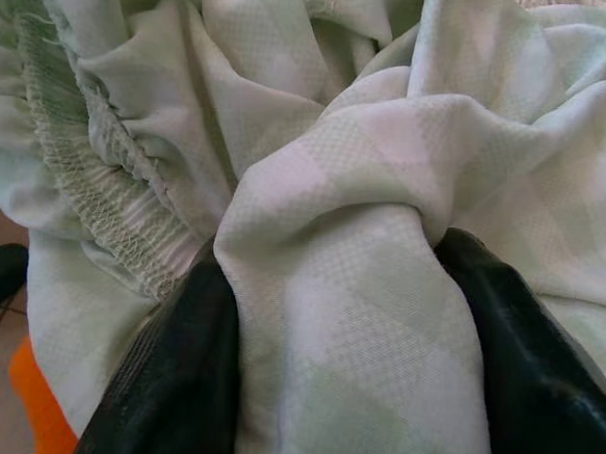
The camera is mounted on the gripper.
what's the real distance the point at (309, 350) to the point at (599, 52)
(A) 176 millimeters (B) 109 millimeters
B

Compare the point at (309, 350) with the point at (292, 55): which one is closer to the camera?
(A) the point at (309, 350) (B) the point at (292, 55)
A

In the actual world, the point at (332, 297) is how far from the point at (292, 55)?
(A) 28 millimeters (B) 52 millimeters (C) 15 millimeters (D) 8 millimeters
B

Distance from the point at (136, 228) to the point at (93, 219)?
(A) 41 millimeters (B) 9 millimeters (C) 20 millimeters (D) 85 millimeters
B

